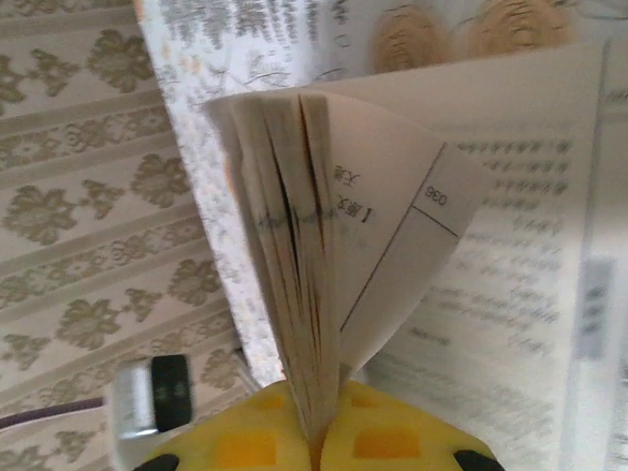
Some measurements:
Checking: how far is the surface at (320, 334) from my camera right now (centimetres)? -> The camera is 7.4 centimetres from the surface at (320, 334).
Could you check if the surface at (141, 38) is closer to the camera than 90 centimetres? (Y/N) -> Y
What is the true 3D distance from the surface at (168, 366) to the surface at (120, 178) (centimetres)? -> Close to 32.8 centimetres.
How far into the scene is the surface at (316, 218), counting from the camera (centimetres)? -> Estimated at 7.3 centimetres.
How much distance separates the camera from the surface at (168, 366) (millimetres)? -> 241 millimetres from the camera.
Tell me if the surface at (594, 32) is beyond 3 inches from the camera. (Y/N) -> Y
